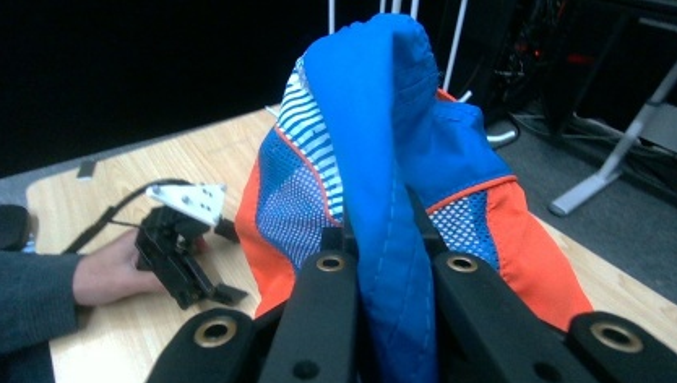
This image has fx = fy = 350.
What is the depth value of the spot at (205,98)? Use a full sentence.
The range from the camera to the spot at (205,98) is 1.48 m.
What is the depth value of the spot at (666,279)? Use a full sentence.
The range from the camera to the spot at (666,279) is 1.20 m.
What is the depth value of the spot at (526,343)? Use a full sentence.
The range from the camera to the spot at (526,343) is 0.05 m.
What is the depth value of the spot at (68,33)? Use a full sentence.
The range from the camera to the spot at (68,33) is 1.12 m.
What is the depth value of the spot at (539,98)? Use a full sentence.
The range from the camera to the spot at (539,98) is 2.01 m.
